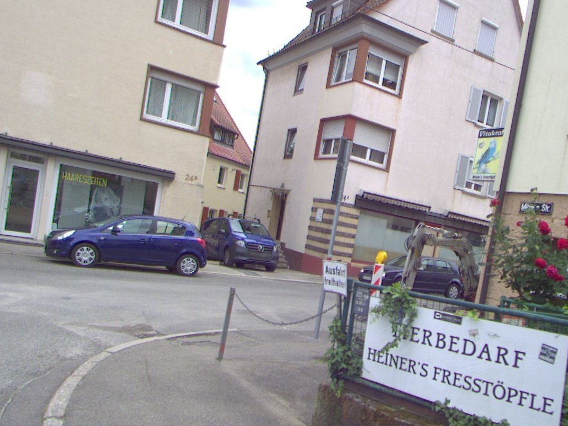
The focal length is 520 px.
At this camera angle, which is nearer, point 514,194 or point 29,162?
point 514,194

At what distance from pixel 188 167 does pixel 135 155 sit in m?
1.69

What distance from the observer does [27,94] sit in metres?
15.8

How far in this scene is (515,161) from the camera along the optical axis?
8269 millimetres

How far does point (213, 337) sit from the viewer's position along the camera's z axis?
798cm

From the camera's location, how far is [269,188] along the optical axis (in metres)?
23.4

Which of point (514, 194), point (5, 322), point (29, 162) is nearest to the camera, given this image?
point (5, 322)

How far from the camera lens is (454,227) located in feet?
74.6

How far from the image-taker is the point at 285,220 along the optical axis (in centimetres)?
2380

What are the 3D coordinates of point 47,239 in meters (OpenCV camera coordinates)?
(-5.79, 0.68, 13.65)

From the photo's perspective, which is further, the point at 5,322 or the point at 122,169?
the point at 122,169

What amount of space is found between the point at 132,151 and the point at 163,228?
8.15 ft

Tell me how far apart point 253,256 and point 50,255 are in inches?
281

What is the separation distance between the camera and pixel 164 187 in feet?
57.5

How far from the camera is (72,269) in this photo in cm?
1283

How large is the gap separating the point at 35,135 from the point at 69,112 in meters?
1.12

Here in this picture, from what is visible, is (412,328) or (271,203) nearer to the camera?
(412,328)

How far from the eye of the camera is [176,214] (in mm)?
17689

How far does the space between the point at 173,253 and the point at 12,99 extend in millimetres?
6259

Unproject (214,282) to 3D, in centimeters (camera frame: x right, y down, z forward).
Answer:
(-182, 180, 1419)

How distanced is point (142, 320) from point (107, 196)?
9236mm

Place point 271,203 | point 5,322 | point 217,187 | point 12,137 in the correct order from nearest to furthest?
point 5,322
point 12,137
point 271,203
point 217,187

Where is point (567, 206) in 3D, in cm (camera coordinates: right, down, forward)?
(415, -10, 730)
